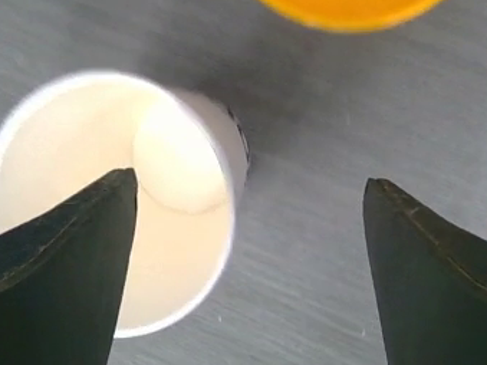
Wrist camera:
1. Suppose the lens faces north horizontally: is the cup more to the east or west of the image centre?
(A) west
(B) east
(A)
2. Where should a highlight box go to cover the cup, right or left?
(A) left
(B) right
(A)
